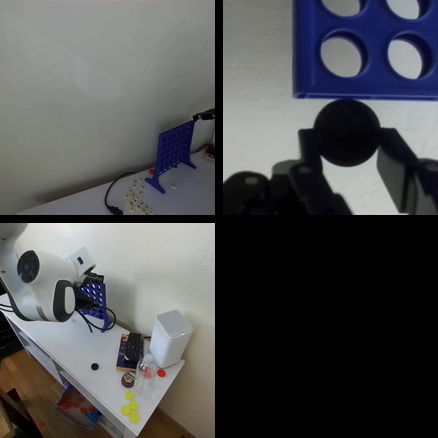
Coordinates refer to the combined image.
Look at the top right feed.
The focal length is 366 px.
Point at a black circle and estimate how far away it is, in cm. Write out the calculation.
Pixel: (346, 132)
Opposite edges: (339, 100), (357, 165)
Apparent size = √((357 − 339)² + (165 − 100)²) = 67 px
Physical size ≈ 3.1 cm
Distance from the camera = focal length × physical size / apparent size = 366 × 3.1 / 67 = 16.9 cm
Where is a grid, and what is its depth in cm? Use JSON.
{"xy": [376, 85], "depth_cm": 18.0}
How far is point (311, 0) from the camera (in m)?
0.185
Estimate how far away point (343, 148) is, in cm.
16.6
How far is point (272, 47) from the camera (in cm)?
28.1
